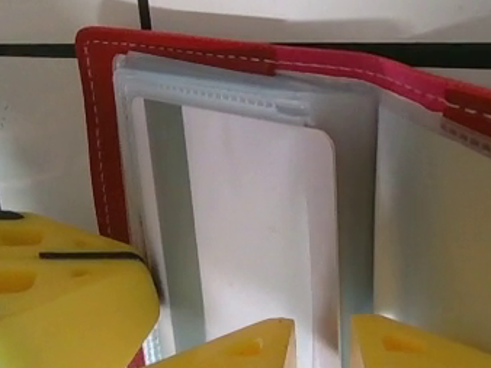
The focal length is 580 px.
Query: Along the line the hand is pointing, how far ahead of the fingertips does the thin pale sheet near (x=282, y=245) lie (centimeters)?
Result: 3.0 centimeters
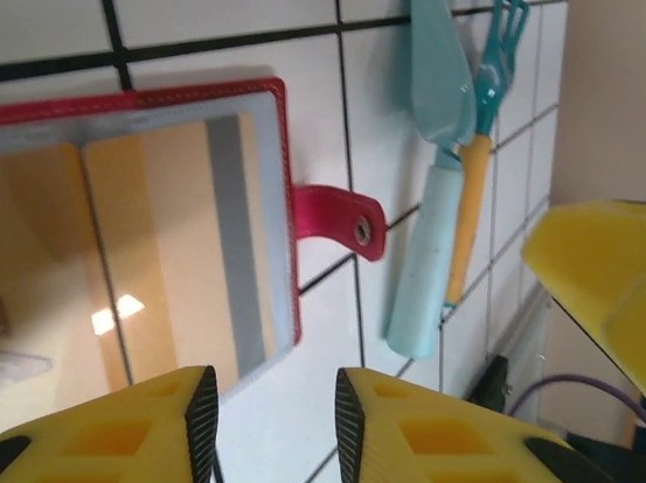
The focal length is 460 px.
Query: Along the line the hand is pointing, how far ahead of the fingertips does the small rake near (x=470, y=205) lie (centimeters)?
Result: 16.9 centimeters
